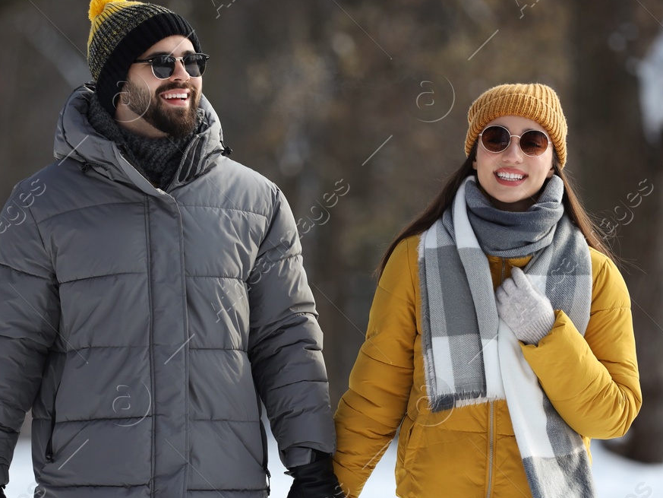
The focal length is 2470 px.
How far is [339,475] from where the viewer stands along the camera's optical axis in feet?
20.6

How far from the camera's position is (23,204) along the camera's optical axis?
20.2 feet

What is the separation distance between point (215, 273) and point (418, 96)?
25517 millimetres

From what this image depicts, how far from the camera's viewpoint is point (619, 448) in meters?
19.2

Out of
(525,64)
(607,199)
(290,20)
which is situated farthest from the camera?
(290,20)

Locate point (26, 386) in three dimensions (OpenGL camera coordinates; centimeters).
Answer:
(-74, -34, -601)

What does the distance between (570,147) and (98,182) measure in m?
15.0

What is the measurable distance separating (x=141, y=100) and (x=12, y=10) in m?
17.7

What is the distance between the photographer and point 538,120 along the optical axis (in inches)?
237

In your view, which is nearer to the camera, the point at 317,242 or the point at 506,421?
the point at 506,421

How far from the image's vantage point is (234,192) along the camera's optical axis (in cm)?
632

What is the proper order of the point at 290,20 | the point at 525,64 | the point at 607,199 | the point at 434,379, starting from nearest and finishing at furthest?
the point at 434,379 → the point at 607,199 → the point at 525,64 → the point at 290,20

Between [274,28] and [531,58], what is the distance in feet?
26.9

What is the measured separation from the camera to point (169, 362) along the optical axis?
593 centimetres

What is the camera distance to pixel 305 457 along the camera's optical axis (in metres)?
6.11

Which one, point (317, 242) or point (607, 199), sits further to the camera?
point (317, 242)

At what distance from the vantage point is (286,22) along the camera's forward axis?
119 feet

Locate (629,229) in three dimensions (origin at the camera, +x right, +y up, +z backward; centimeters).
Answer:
(234, 16, -1946)

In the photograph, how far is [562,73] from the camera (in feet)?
95.4

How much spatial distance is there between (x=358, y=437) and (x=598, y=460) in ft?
42.7

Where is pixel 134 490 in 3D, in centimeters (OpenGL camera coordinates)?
(-47, -57, -585)

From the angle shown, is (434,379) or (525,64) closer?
(434,379)

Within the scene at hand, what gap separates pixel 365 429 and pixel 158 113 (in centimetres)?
95
